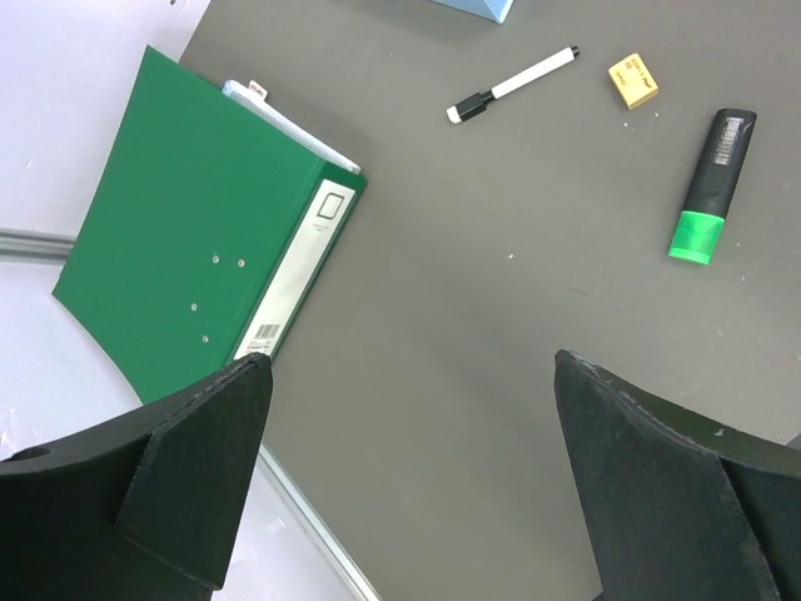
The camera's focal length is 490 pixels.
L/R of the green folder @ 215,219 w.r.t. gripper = left
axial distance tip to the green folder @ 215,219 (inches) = 11
